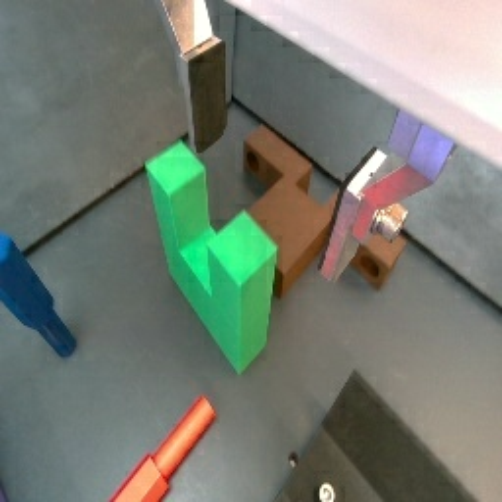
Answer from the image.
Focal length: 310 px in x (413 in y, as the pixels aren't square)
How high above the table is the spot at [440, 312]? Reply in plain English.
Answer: Its height is 0.0 in.
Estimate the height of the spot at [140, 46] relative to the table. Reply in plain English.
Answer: Its height is 2.9 in.
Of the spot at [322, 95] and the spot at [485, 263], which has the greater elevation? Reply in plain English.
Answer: It's the spot at [322, 95].
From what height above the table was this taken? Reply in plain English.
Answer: It's 9.5 in up.
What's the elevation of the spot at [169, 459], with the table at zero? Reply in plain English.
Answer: It's 0.7 in up.
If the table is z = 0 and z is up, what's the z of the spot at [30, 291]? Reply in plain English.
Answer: It's 2.8 in up.
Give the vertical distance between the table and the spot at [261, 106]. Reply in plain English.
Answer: It's 0.7 in up.
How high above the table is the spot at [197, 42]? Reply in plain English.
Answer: It's 7.3 in up.
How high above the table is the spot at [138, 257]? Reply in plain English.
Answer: Its height is 0.0 in.
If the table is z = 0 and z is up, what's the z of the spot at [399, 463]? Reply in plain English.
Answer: It's 1.0 in up.
